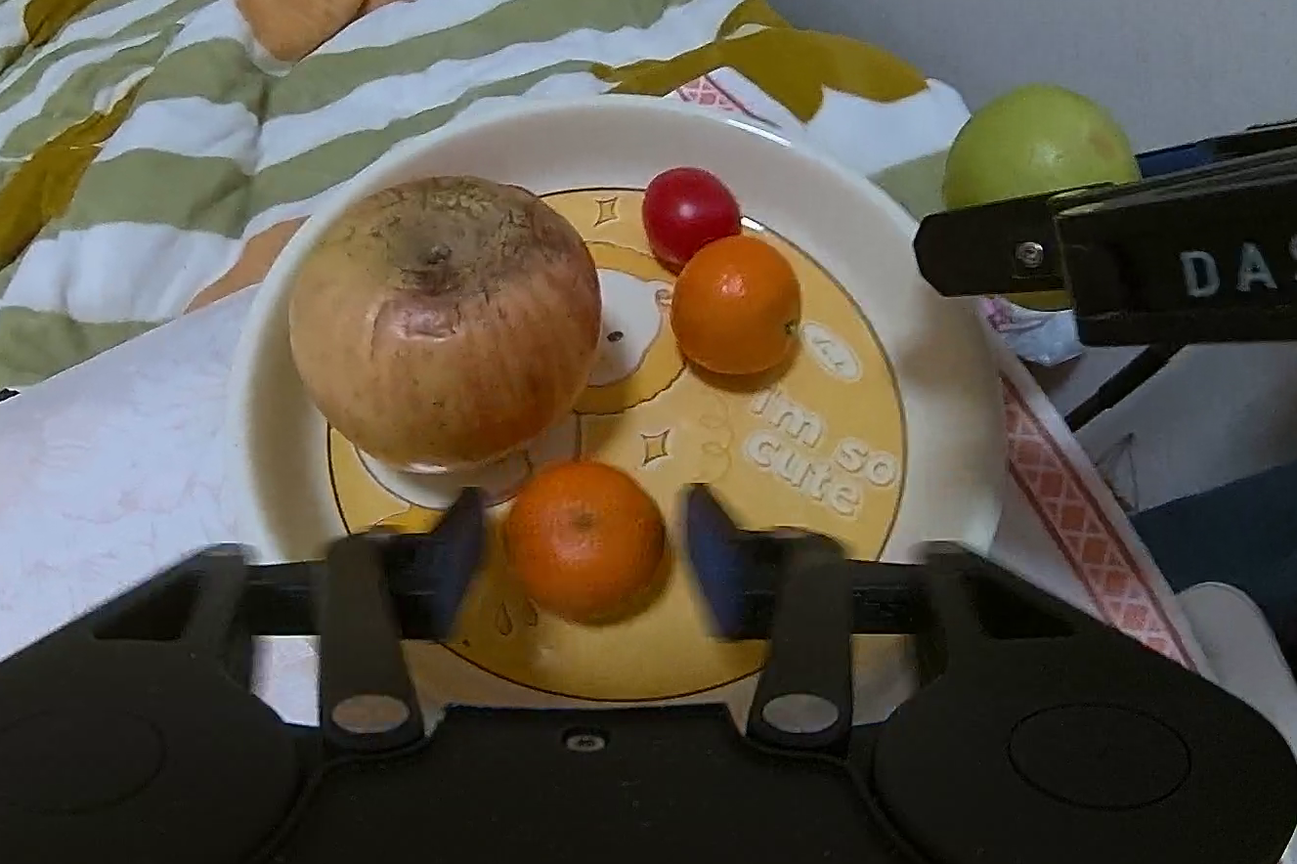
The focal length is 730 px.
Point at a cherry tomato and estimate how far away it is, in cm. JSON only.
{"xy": [691, 211], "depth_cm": 21.3}
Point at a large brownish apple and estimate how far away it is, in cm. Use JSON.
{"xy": [442, 324], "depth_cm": 14.0}
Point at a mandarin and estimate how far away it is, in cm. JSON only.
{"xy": [735, 304], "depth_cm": 18.4}
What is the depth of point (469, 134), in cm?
22.3
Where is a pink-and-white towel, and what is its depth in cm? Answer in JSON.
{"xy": [51, 490], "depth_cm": 18.2}
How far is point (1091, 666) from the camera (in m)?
0.06
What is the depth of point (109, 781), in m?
0.04
